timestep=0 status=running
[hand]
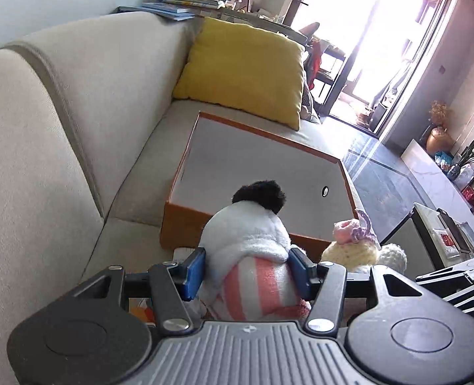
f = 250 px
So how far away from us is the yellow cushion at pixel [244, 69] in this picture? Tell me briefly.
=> The yellow cushion at pixel [244, 69] sits about 27.4 inches away.
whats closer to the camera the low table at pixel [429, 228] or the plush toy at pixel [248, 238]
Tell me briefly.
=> The nearer one is the plush toy.
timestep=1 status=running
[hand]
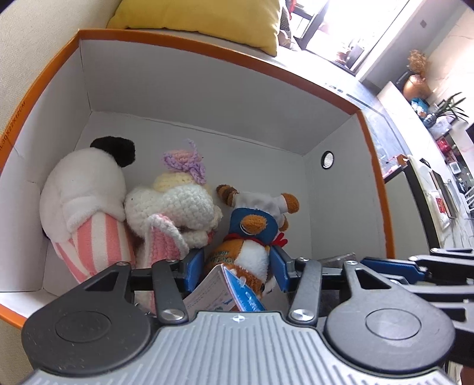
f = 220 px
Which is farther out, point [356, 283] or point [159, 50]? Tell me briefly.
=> Point [159, 50], I'd say.
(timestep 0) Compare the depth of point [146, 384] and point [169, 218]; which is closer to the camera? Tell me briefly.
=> That would be point [146, 384].
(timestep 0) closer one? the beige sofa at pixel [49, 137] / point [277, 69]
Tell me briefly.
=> It's the beige sofa at pixel [49, 137].
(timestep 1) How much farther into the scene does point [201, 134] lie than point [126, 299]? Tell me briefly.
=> Point [201, 134] is 6.0 inches farther back.
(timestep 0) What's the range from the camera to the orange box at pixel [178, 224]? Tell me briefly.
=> It's 10.9 inches away.
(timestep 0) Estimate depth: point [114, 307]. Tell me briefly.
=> Maybe 2.5 inches.
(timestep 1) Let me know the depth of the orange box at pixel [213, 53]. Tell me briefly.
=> About 5.3 inches.
